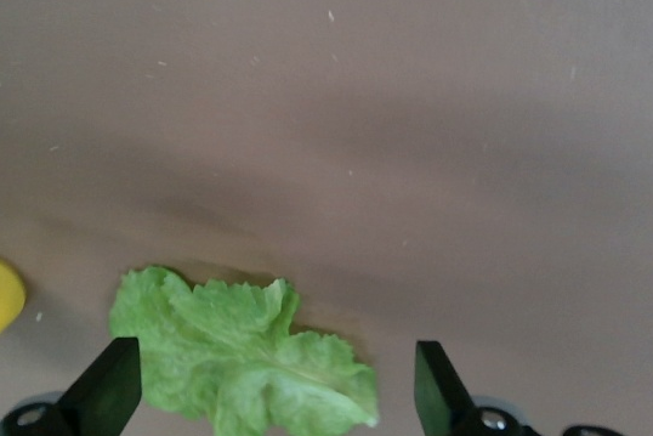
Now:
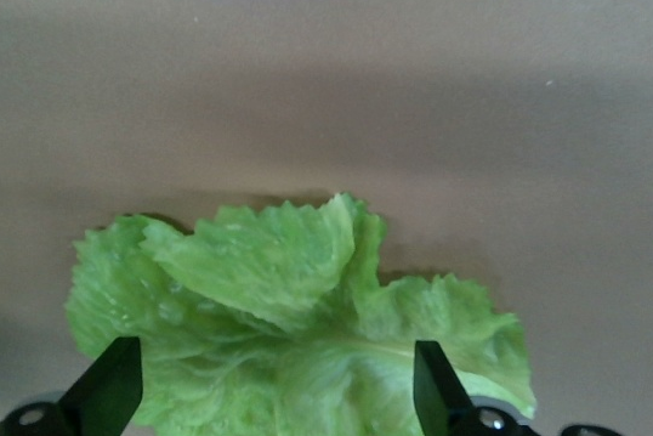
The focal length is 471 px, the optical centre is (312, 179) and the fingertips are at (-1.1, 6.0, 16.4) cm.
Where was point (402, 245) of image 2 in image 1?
[311, 312]
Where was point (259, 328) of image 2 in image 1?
[218, 344]
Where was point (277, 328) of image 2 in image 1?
[228, 346]
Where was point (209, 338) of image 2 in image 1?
[188, 343]
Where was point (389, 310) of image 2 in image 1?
[295, 348]
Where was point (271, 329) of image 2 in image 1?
[225, 346]
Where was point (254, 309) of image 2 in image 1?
[217, 334]
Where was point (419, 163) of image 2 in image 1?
[327, 270]
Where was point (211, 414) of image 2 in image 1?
[180, 388]
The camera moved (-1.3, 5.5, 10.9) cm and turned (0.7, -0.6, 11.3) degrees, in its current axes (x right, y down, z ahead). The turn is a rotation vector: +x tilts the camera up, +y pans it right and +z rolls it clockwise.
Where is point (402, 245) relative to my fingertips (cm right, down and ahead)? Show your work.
Match in image 1: (311, 312)
Lens distortion: small
Without the rotation = (311, 312) rotated by (-0.7, 0.6, -11.3) degrees = (343, 315)
Parallax in y = 315 - 245 = 70 px
Pixels from centre = 315 - 179 = 136 px
Depth = (focal length * move down - pixels from centre * move ahead) / parallax = (471 * 5.5 - 136 * 10.9) / 70 = (2590.5 - 1482.4) / 70 = 1108.1 / 70 = 15.8 cm
Right of the camera = (x - centre x) * depth / focal length = (402 - 312) * 15.8 / 471 = 3.0 cm
Down from the camera = (y - centre y) * depth / focal length = (245 - 179) * 15.8 / 471 = 2.2 cm
Offset = (right, down, depth) - fingertips = (3.0, 2.2, 15.8) - (-1.1, 6.0, 16.4) = (4.1, -3.8, -0.6) cm
Between the fingers? no
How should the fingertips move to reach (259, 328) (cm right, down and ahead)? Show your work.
Match in image 1: (218, 344)
Lens distortion: small
Without the rotation = (218, 344) rotated by (-0.7, 0.6, -11.3) degrees = (257, 365)
Parallax in y = 365 - 328 = 37 px
Pixels from centre = 365 - 179 = 186 px
Depth = (focal length * move down - pixels from centre * move ahead) / parallax = (471 * 5.5 - 186 * 10.9) / 37 = (2590.5 - 2027.4) / 37 = 563.1 / 37 = 15.2 cm
Right of the camera = (x - centre x) * depth / focal length = (259 - 312) * 15.2 / 471 = -1.7 cm
Down from the camera = (y - centre y) * depth / focal length = (328 - 179) * 15.2 / 471 = 4.8 cm
Offset = (right, down, depth) - fingertips = (-1.7, 4.8, 15.2) - (-1.1, 6.0, 16.4) = (-0.6, -1.2, -1.2) cm
Between the fingers? maybe
